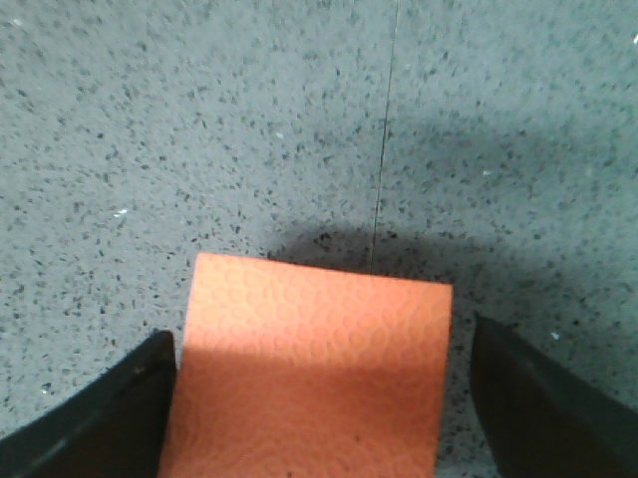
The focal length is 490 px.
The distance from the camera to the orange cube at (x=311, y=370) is 10.9 centimetres.
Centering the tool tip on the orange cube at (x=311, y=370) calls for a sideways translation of 0.4 centimetres to the left.
